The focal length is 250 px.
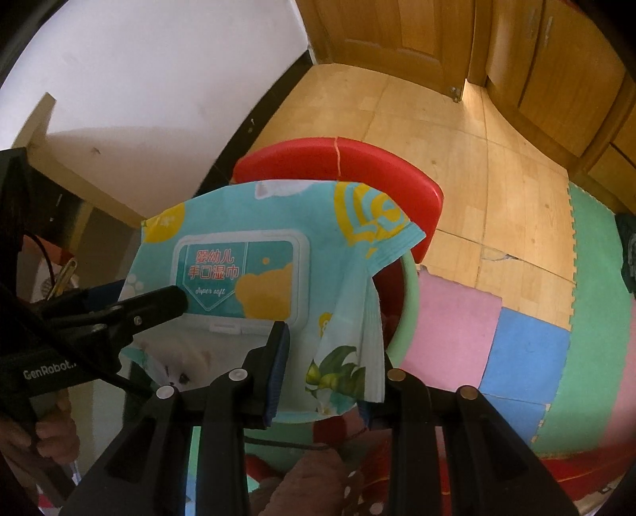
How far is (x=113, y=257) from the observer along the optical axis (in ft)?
1.77

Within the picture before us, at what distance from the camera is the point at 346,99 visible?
0.95 metres

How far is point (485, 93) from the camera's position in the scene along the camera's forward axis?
0.79 m

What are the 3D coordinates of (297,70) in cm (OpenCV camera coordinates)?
(-12.0, -109.5, 104.4)

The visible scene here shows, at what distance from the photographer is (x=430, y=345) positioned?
58.8 cm

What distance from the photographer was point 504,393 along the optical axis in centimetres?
49.2

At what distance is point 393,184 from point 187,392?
0.874 feet

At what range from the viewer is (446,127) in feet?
2.58

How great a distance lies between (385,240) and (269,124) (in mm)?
1156

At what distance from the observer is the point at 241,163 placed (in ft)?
1.00

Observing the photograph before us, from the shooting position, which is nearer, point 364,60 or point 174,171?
point 174,171

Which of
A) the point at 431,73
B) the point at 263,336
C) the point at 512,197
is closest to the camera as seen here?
the point at 263,336

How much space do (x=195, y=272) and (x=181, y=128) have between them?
0.81 meters

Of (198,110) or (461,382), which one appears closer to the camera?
(461,382)

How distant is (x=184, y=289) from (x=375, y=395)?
125mm

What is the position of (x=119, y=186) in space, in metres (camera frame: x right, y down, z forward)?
(-0.597, -0.239, 0.522)

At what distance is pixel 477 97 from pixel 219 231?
1.34m

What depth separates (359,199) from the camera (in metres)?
0.12

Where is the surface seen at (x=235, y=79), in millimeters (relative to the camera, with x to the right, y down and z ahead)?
(-340, -772, 747)

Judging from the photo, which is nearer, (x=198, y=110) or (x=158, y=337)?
(x=158, y=337)

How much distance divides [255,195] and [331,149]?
0.523 ft

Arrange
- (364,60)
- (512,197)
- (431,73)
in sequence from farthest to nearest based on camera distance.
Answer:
(364,60) → (431,73) → (512,197)

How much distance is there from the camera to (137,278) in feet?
0.46
